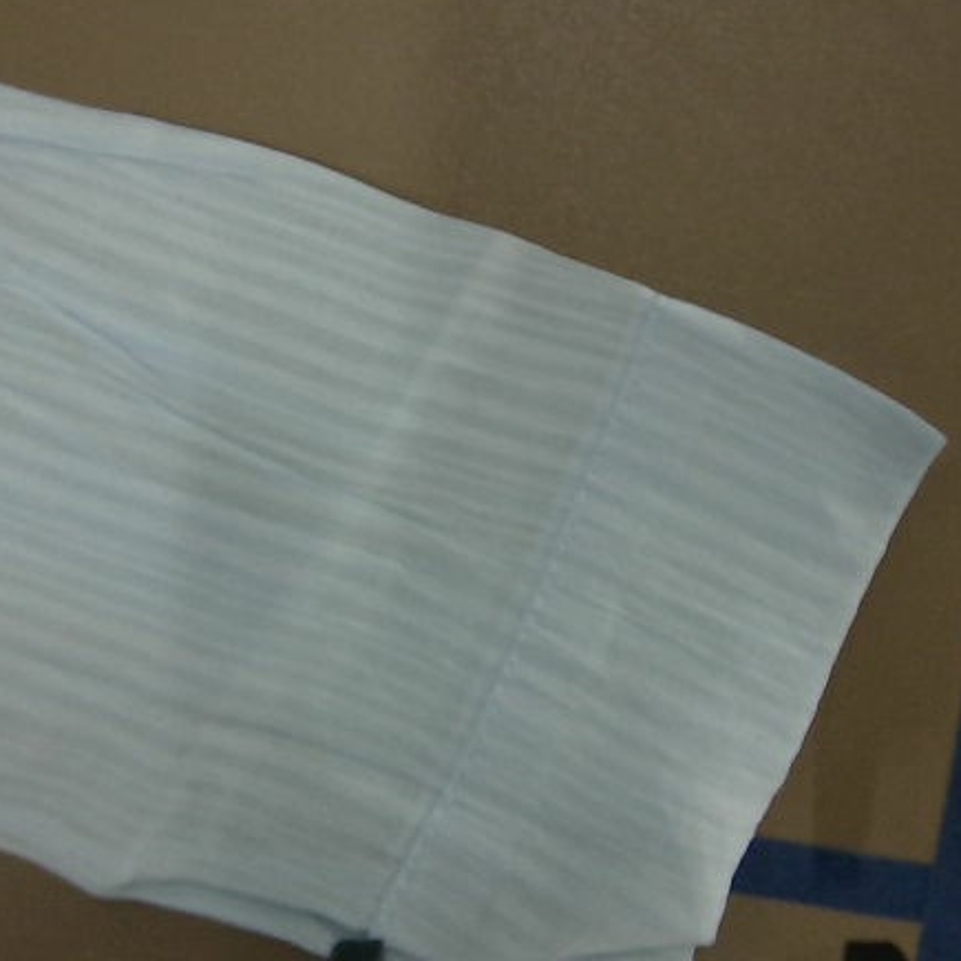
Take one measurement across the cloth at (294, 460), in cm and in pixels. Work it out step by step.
Real size ≈ 12.3 cm
Edge pixels: (136, 898), (390, 198)
Apparent size = √((390 - 136)² + (898 - 198)²) = 745 px
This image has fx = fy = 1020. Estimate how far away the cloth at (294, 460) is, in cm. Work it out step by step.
Distance = focal length × real size / apparent size = 1020 × 12.3 / 745 = 16.8 cm
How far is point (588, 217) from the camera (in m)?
0.169
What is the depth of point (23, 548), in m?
0.170
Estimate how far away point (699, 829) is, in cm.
16.7
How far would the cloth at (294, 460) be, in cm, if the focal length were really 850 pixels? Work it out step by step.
Distance = focal length × real size / apparent size = 850 × 12.3 / 745 = 14.0 cm
